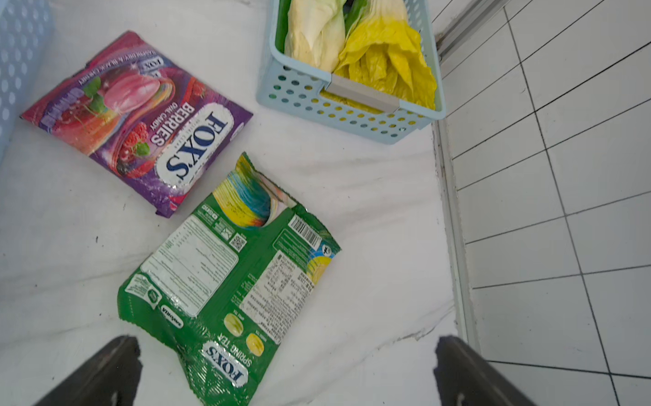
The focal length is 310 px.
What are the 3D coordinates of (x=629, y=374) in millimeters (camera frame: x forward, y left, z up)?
(318, -262, -138)

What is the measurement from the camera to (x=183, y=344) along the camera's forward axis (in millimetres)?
236

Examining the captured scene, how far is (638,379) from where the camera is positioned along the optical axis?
312 mm

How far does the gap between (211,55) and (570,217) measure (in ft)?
1.441

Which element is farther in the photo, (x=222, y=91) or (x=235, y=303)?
(x=222, y=91)

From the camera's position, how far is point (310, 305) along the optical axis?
306 millimetres

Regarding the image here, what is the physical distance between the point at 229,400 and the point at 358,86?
0.928 ft

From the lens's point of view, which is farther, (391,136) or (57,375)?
(391,136)

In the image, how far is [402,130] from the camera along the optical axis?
386 mm

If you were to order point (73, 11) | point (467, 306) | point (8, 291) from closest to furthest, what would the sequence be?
point (8, 291)
point (73, 11)
point (467, 306)

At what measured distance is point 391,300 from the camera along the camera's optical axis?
350 mm

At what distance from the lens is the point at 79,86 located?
244 mm

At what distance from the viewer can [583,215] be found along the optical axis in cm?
36.7

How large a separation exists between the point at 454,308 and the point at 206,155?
0.322m

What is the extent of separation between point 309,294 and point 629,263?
11.75 inches

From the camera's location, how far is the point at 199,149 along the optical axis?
0.273m

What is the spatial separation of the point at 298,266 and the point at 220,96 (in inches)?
7.17

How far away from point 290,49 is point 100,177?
0.220 metres

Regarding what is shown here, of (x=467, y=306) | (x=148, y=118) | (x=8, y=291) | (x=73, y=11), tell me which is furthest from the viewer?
(x=467, y=306)

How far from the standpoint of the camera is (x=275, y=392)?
26.9 centimetres

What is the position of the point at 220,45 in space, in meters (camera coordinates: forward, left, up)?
(0.347, 0.128, 0.179)

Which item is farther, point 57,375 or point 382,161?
point 382,161

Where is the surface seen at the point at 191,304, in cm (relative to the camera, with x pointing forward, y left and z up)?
(23.8, 10.7, -7.5)
